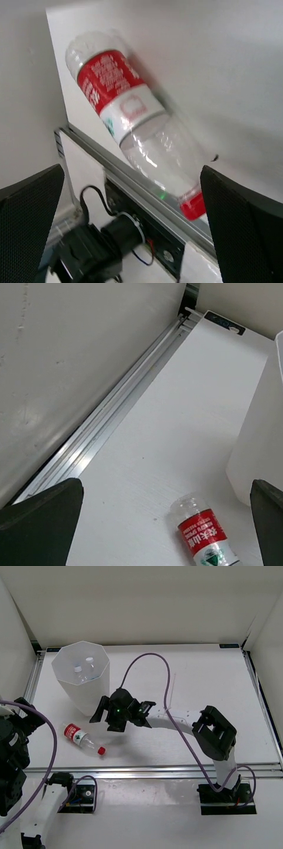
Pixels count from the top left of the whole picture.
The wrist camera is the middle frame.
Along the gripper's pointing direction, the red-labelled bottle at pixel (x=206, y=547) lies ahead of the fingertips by 9.6 centimeters.
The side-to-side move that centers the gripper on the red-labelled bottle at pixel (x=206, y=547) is 5.1 centimeters to the right.
